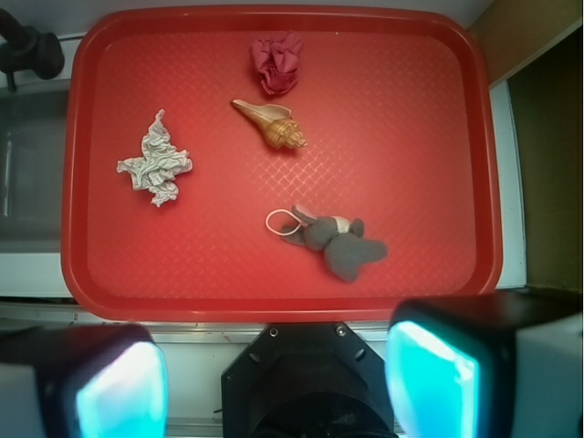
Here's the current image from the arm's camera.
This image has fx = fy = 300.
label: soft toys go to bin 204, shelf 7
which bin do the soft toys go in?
bin 204
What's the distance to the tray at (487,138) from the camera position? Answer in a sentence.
The depth at the tray at (487,138) is 10 inches.
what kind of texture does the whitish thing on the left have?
crumpled and wrinkly
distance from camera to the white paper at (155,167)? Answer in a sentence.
The white paper at (155,167) sits 10 inches from the camera.
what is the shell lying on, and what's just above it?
the shell is on the red tray, just below a crumpled dark pink thing.
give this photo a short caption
four small items on a red tray
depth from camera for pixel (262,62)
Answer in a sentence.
Measured from the camera, pixel (262,62) is 10 inches away.
